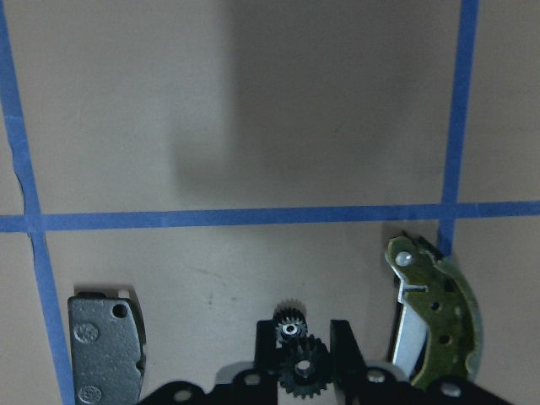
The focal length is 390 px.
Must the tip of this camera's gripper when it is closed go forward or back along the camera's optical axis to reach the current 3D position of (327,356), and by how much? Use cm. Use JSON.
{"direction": "back", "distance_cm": 3.0}

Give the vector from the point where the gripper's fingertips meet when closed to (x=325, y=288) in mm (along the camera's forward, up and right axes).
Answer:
(87, 4, 21)

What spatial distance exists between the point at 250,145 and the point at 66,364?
18.2 cm

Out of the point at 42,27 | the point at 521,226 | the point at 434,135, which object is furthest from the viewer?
the point at 521,226

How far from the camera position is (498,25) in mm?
209

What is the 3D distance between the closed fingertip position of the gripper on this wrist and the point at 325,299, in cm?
9.2

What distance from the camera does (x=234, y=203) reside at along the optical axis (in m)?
0.226

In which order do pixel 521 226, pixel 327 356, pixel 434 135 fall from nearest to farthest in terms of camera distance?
1. pixel 327 356
2. pixel 434 135
3. pixel 521 226

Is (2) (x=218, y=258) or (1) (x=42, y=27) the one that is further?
(2) (x=218, y=258)

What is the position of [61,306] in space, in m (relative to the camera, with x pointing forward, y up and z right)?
(0.236, -0.062, -0.128)

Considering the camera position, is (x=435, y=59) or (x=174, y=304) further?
(x=174, y=304)

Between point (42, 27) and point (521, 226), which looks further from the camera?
point (521, 226)

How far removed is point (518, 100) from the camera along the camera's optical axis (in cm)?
22.2

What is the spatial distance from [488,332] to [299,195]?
6.63 inches

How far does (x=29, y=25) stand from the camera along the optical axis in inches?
7.51

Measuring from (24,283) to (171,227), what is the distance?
9.4cm

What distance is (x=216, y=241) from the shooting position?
23.2 cm

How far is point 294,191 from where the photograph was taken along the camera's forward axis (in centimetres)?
22.7

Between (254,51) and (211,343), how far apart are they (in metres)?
0.180

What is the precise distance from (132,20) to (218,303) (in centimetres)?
16.5

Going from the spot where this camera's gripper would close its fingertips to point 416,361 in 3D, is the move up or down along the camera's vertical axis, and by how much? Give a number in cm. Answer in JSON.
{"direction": "down", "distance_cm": 4.5}

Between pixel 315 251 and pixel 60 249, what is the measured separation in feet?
0.491

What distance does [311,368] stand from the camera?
5.25 inches

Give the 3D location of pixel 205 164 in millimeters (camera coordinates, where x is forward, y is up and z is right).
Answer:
(218, 22, -37)

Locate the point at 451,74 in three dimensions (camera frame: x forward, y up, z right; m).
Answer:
(0.214, 0.071, 0.099)

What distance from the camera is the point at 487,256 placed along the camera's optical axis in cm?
25.1

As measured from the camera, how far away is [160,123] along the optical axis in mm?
210
